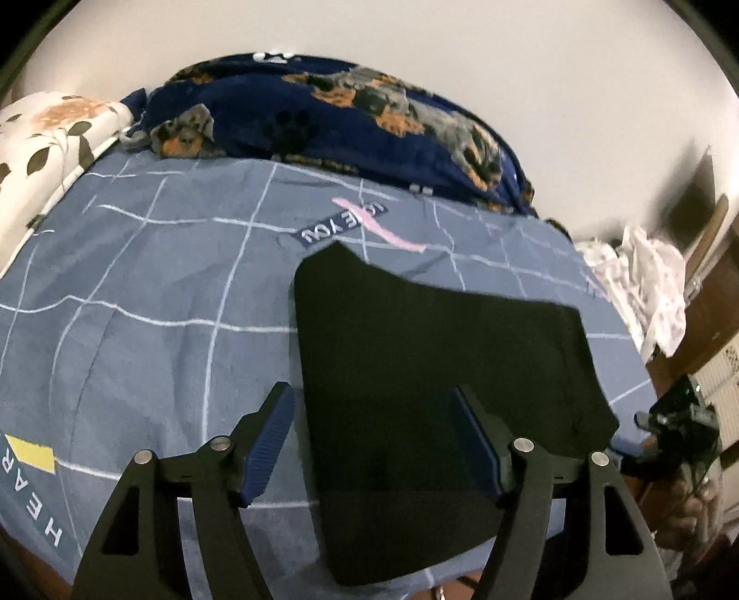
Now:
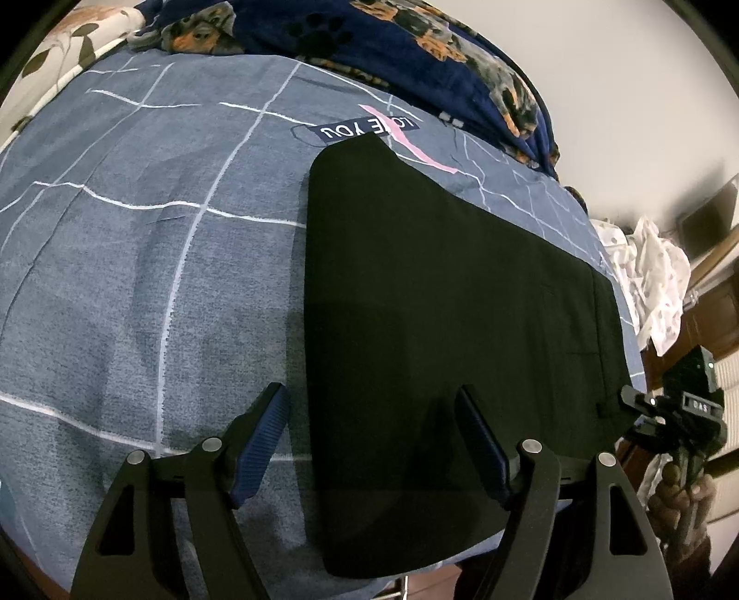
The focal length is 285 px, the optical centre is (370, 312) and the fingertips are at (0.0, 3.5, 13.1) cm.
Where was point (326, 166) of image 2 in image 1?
[305, 278]
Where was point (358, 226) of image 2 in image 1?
[334, 332]
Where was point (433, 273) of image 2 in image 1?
[398, 359]
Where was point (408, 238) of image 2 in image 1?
[375, 334]
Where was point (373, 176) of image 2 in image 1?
[344, 282]
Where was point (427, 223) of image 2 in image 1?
[392, 316]
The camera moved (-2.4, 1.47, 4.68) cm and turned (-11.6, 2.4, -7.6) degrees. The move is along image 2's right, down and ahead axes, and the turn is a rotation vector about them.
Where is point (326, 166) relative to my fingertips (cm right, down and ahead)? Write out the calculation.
In image 1: (305, 278)
Lens distortion: too large to triangulate
Estimated depth: about 15.6 cm
Right of the camera: about -2.7 cm
Down from the camera: about -8.9 cm
From the fingertips = (right, down, depth) - fingertips = (-2.7, -8.9, 15.6) - (0.0, 3.5, 13.1) = (-2.7, -12.4, 2.5) cm
Is that point where the fingertips would close? no
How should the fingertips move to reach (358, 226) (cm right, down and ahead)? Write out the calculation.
In image 1: (334, 332)
Lens distortion: too large to triangulate
Estimated depth: about 13.8 cm
Right of the camera = (x - centre x) * depth / focal length = (358 - 370) * 13.8 / 285 = -0.6 cm
Down from the camera = (y - centre y) * depth / focal length = (226 - 312) * 13.8 / 285 = -4.2 cm
From the fingertips = (right, down, depth) - fingertips = (-0.6, -4.2, 13.8) - (0.0, 3.5, 13.1) = (-0.6, -7.7, 0.7) cm
Is that point where the fingertips would close? no
